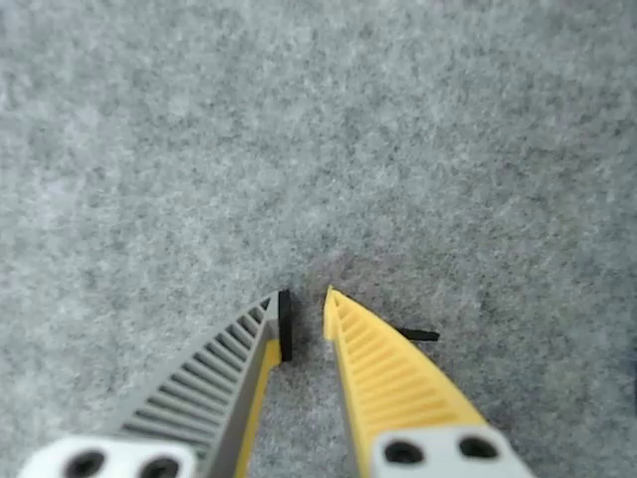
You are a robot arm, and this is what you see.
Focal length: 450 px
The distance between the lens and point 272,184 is 11cm.
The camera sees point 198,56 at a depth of 11cm.
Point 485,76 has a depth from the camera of 11cm.
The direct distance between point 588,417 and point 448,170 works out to 8cm.
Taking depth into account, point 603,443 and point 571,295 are 5cm apart.
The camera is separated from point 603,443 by 13cm.
